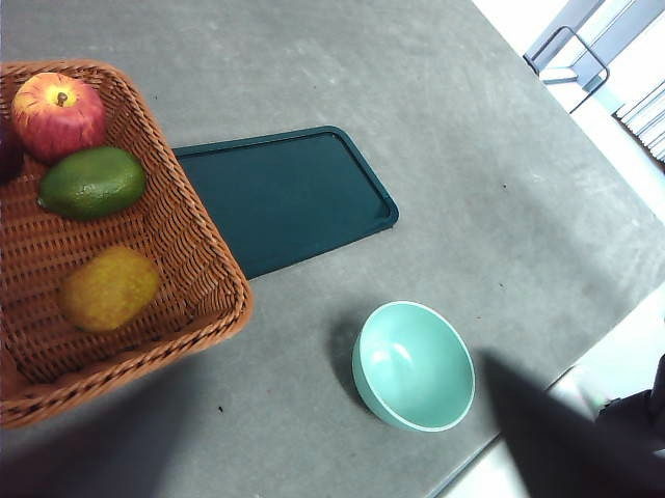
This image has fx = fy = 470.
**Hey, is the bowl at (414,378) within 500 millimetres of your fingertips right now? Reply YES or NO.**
YES

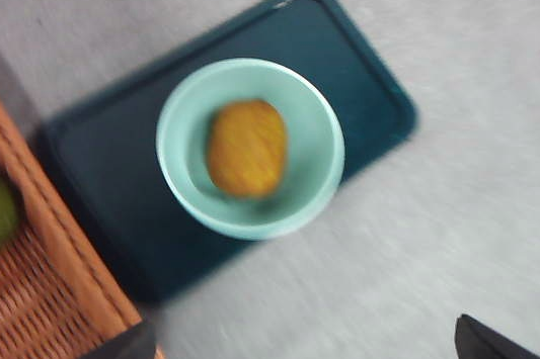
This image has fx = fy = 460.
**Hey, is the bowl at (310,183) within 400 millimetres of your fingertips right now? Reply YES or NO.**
YES

